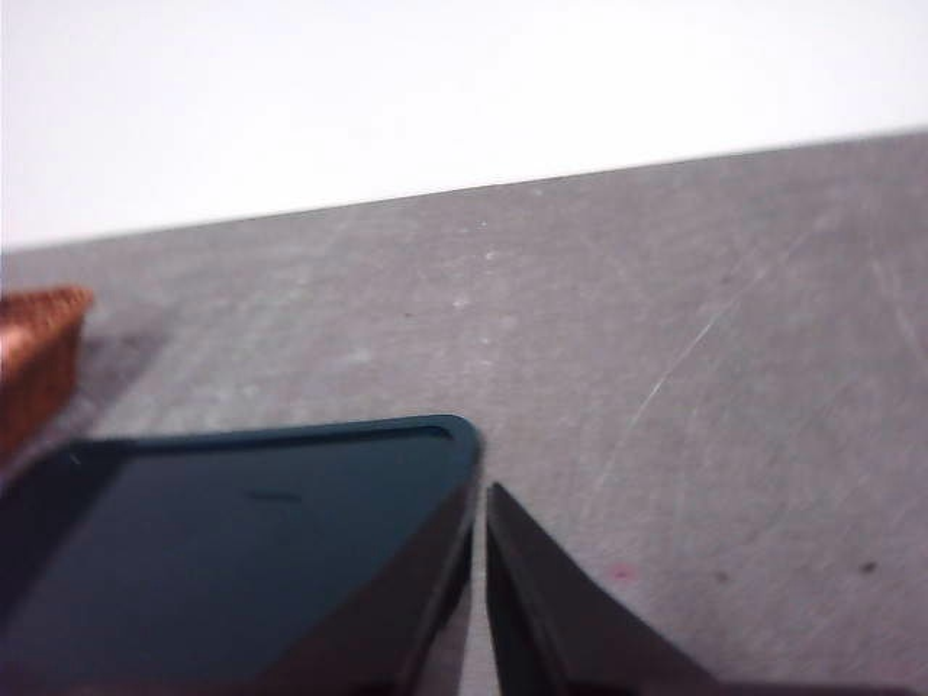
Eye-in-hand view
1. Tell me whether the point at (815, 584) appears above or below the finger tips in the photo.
In the photo, the point at (815, 584) is below the finger tips.
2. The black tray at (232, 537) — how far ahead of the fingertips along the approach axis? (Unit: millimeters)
About 150 millimeters.
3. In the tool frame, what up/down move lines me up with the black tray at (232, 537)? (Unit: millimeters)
Move 123 millimeters down.
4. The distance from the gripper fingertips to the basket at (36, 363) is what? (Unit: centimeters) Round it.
Something like 38 centimeters.
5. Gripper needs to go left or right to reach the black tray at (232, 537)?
Hmm, left.
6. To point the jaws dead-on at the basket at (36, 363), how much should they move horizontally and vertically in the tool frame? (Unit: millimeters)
Move the gripper 266 millimeters left and 82 millimeters down.
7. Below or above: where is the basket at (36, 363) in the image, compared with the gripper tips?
In the image, the basket at (36, 363) is above the gripper tips.
